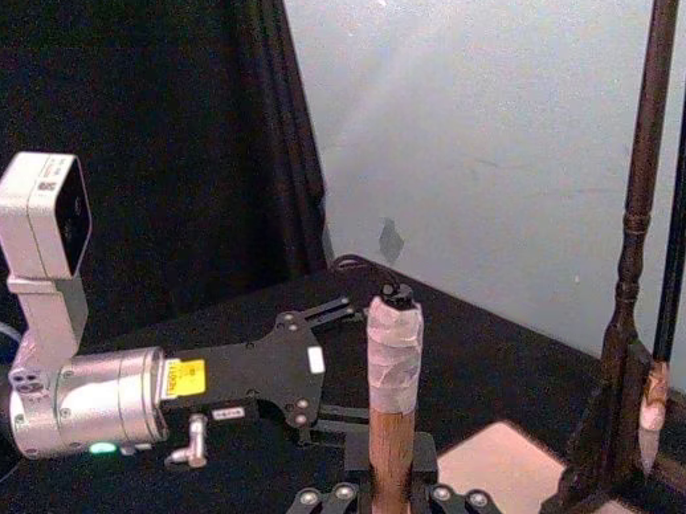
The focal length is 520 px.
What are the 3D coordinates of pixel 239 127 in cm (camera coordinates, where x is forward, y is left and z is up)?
(87.9, 17.1, 21.3)

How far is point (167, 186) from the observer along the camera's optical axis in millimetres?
837

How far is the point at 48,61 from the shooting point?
2.397 ft

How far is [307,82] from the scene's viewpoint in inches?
34.06

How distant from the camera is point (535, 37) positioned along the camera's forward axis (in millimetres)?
477

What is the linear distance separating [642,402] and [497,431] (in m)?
0.17

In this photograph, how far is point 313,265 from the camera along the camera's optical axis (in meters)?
0.96

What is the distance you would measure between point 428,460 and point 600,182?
1.311ft

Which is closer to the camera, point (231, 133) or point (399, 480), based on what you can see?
point (399, 480)

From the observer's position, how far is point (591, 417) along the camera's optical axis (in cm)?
30.4

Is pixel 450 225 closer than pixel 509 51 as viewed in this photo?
No

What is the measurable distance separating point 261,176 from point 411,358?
0.82 metres

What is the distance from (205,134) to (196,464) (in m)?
0.67

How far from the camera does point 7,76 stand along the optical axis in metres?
0.71

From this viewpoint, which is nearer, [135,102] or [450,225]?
[450,225]

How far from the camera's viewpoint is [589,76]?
1.443 feet

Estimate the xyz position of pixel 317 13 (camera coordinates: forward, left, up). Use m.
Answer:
(0.781, 0.037, 0.356)

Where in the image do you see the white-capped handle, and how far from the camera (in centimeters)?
(391, 387), 12.6 centimeters
